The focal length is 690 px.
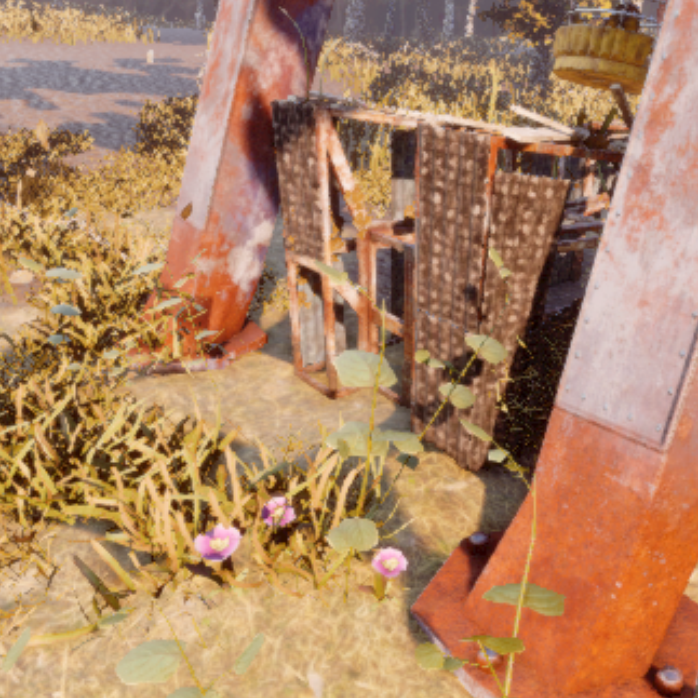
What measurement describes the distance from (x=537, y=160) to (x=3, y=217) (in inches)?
430

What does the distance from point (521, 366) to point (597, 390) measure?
2.37m

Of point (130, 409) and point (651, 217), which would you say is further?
point (130, 409)

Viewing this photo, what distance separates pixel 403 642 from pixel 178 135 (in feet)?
69.6

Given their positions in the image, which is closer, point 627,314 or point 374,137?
point 627,314

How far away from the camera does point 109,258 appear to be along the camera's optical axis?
14.5 metres

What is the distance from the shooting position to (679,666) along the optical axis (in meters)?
5.48

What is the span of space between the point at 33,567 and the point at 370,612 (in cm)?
341

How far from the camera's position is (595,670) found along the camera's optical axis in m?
5.32

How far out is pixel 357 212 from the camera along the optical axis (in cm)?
964

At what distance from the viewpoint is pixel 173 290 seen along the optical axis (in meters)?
10.9

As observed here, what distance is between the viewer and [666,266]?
17.2 feet

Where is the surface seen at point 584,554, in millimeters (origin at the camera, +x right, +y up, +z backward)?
(1992, -1735, -5544)

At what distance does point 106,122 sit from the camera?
2576 centimetres

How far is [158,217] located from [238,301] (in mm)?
7075

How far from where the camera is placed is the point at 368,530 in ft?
18.3

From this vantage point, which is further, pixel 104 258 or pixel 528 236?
pixel 104 258

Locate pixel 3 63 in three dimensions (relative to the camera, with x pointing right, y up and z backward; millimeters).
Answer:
(-15178, 12456, -33366)

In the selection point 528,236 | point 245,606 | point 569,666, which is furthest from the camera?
point 528,236

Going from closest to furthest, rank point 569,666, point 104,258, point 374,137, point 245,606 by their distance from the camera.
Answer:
1. point 569,666
2. point 245,606
3. point 104,258
4. point 374,137

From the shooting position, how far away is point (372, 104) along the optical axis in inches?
408

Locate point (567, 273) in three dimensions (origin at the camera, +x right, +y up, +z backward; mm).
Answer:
(4697, 1564, -14634)

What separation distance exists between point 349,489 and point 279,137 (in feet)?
16.6
